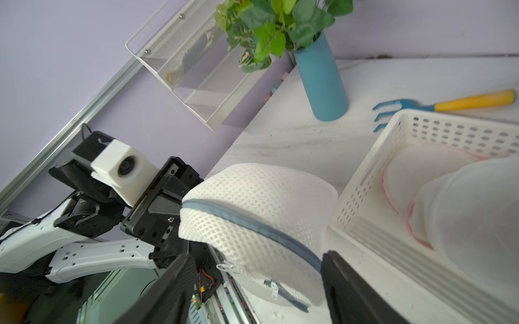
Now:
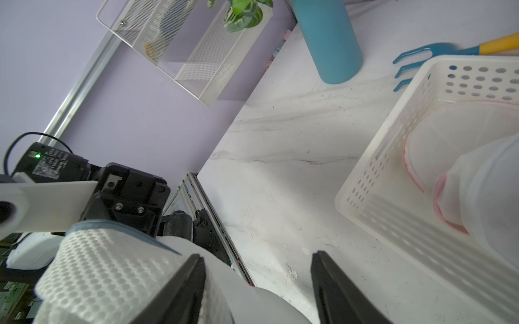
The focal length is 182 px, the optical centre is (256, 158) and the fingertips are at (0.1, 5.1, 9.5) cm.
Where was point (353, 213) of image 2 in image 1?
[343, 230]
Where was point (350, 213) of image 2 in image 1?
[340, 230]
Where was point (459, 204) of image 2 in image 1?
[424, 224]
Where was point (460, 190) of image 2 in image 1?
[424, 212]
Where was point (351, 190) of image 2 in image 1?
[340, 210]
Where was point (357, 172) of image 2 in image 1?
[346, 195]
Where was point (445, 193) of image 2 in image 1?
[414, 215]
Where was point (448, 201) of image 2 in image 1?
[416, 221]
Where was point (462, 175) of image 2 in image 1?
[424, 200]
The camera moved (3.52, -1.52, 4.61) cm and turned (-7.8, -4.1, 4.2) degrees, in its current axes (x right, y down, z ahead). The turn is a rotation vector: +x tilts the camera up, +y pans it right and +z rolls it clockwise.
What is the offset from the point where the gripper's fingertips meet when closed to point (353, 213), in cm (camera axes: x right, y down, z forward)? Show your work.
Same point in image 1: (343, 230)
Lens distortion: small, but non-square pixels can throw off triangulation
Estimated depth ≈ 29.0 cm
Right of the camera ≈ 15.5 cm
Down from the camera ≈ 8.3 cm
Offset = (right, down, depth) - fingertips = (15.5, 8.3, 29.0) - (0.1, 5.1, 9.5) = (15.4, 3.2, 19.5) cm
Between the fingers? no
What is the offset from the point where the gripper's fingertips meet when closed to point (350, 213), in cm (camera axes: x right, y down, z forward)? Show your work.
Same point in image 1: (340, 230)
Lens distortion: small, but non-square pixels can throw off triangulation
Estimated depth ≈ 27.1 cm
Right of the camera ≈ 14.0 cm
Down from the camera ≈ 7.7 cm
Offset = (right, down, depth) - fingertips = (14.0, 7.7, 27.1) - (0.1, 5.1, 9.5) = (13.9, 2.6, 17.6) cm
Between the fingers? no
